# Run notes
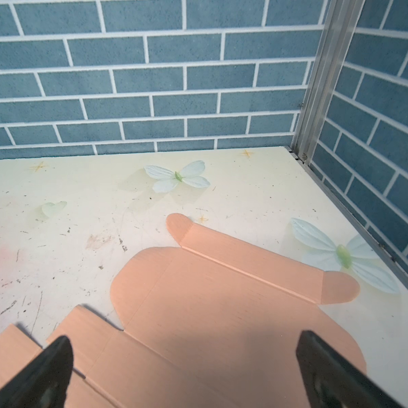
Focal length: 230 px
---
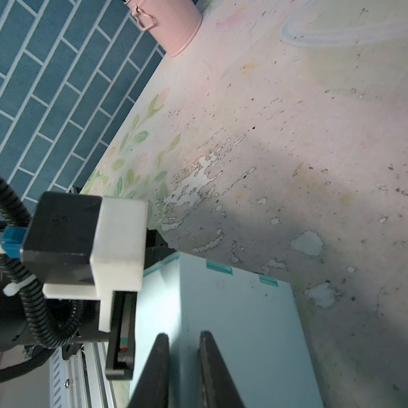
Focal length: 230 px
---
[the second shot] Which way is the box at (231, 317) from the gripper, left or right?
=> right
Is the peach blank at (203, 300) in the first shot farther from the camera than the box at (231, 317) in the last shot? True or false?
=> True
